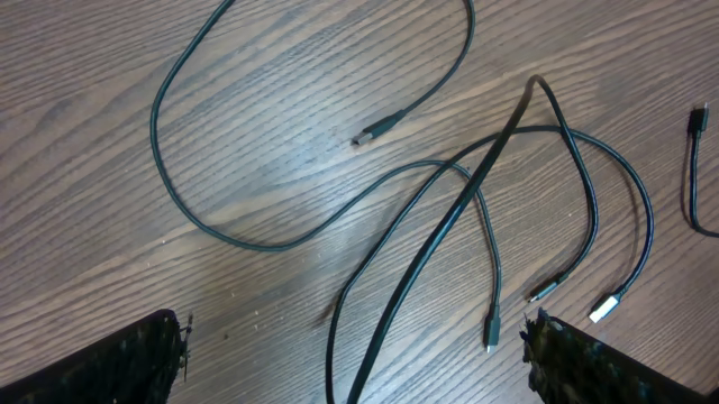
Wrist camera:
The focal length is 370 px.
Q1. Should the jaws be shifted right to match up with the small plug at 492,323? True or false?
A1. True.

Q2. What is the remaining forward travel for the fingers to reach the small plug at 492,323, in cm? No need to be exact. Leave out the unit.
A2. 16

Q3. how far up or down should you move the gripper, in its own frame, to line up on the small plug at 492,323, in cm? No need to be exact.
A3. down 16

